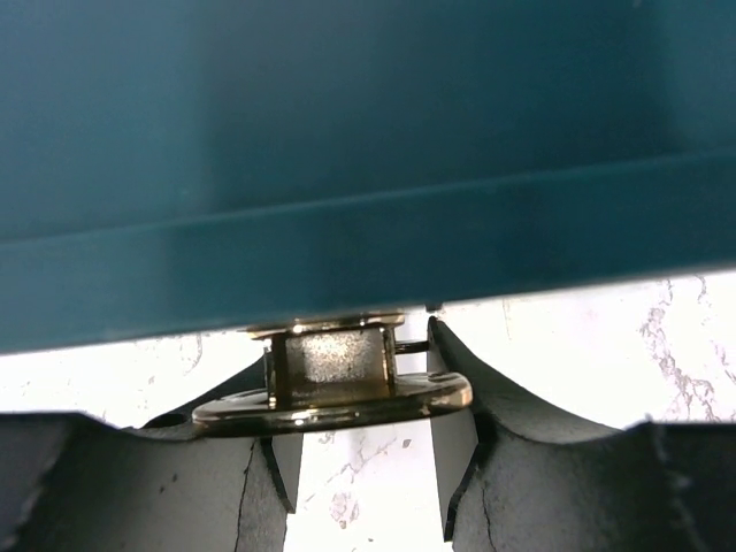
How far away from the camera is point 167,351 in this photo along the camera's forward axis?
7.71 inches

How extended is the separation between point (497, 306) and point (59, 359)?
19.3cm

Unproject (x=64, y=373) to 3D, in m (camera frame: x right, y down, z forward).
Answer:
(-0.137, 0.042, 0.198)

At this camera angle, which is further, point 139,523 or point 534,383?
point 534,383

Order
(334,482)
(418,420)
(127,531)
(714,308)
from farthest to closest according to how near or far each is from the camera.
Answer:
1. (714,308)
2. (418,420)
3. (334,482)
4. (127,531)

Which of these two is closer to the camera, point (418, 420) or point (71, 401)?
point (418, 420)

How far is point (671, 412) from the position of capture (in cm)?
18.2

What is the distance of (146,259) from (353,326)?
0.132 feet

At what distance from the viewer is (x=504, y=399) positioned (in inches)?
3.46

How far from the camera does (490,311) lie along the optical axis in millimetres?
188

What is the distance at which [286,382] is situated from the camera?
0.290 feet

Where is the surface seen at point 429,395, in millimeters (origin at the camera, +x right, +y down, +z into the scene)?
(10, 22, 84)

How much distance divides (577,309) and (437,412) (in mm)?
131

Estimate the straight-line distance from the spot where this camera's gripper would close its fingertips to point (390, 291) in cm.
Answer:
8.7

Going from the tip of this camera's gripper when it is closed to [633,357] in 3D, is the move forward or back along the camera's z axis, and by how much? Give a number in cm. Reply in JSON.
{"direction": "forward", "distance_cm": 3.5}

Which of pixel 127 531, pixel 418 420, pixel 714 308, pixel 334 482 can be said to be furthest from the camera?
pixel 714 308

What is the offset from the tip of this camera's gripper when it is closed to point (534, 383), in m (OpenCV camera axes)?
(0.068, 0.025, 0.036)

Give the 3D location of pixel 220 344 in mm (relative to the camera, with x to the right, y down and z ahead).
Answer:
(-67, 29, 195)

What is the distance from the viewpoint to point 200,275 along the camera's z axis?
0.215ft

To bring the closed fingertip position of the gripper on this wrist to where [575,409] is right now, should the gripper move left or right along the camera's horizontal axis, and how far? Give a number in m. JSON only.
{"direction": "right", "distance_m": 0.084}

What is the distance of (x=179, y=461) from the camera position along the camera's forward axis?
32 millimetres

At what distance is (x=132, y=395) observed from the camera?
19.5 cm

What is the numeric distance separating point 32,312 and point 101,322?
0.011m

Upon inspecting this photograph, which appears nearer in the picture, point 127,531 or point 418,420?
point 127,531

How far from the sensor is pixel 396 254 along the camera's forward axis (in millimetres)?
65
